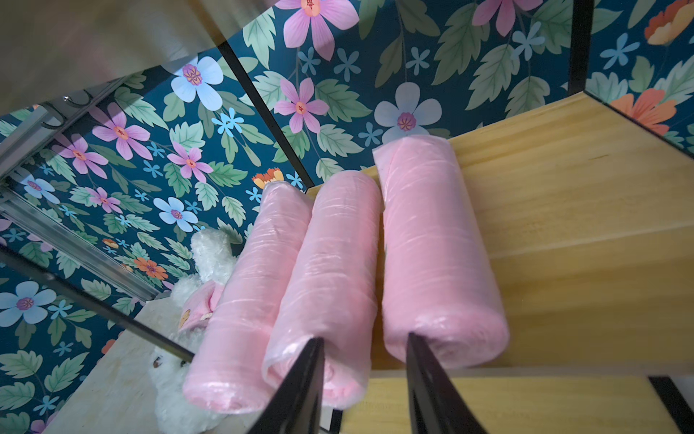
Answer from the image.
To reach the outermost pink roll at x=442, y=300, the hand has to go right.
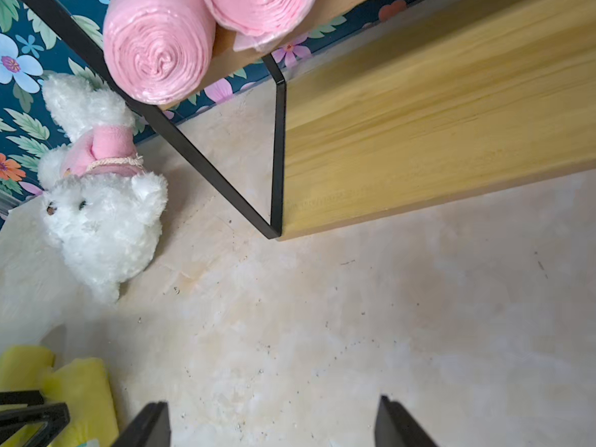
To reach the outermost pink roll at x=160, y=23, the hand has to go left.
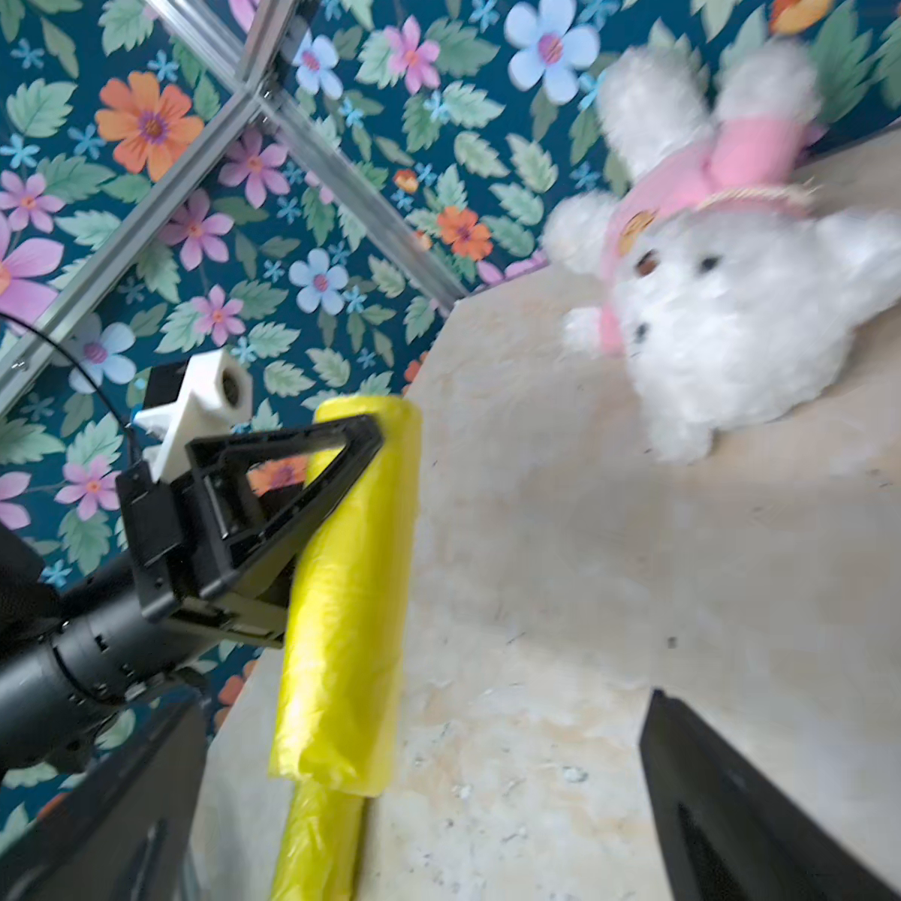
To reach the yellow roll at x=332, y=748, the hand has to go left.
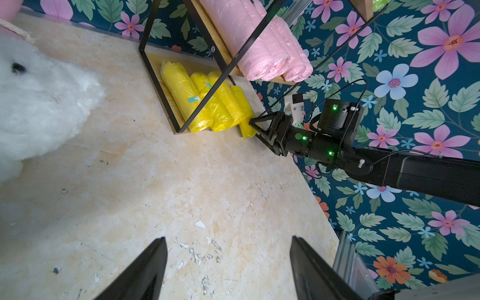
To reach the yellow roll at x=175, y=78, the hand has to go left.
